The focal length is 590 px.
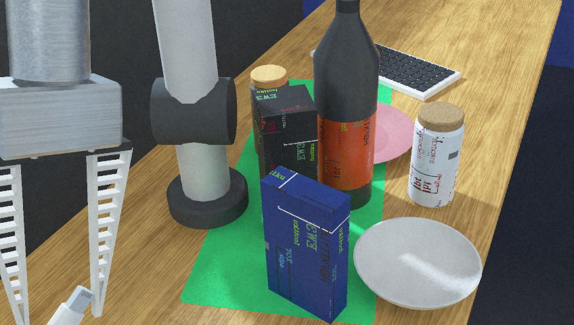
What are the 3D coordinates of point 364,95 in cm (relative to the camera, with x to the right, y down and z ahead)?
(10.1, -8.7, 76.5)

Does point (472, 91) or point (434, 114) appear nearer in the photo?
point (434, 114)

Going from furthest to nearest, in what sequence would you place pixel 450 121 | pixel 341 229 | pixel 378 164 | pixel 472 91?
pixel 472 91
pixel 378 164
pixel 450 121
pixel 341 229

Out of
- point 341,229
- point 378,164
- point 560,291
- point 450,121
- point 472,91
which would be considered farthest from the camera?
point 560,291

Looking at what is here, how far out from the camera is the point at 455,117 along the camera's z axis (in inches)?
31.29

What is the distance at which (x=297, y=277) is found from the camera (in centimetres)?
69.8

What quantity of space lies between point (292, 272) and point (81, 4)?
44.7cm

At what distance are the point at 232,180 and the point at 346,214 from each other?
11.63 inches

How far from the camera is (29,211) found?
1037 mm

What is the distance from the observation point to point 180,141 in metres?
0.783

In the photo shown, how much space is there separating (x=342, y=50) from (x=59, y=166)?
61.5 centimetres

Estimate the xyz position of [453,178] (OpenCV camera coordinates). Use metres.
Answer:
(0.241, 0.023, 0.845)

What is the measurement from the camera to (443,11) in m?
1.491

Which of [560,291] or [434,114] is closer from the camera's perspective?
[434,114]

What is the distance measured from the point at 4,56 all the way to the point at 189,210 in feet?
1.287

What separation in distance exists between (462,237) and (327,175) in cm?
20.3

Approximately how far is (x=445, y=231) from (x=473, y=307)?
111.3 centimetres

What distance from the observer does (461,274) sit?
29.37 inches

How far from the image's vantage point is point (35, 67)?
0.325 metres

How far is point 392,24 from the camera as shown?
1436mm

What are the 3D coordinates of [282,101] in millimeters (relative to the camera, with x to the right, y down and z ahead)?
(-6, -77, 739)

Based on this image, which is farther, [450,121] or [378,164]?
[378,164]

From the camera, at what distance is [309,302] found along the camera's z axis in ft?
2.324
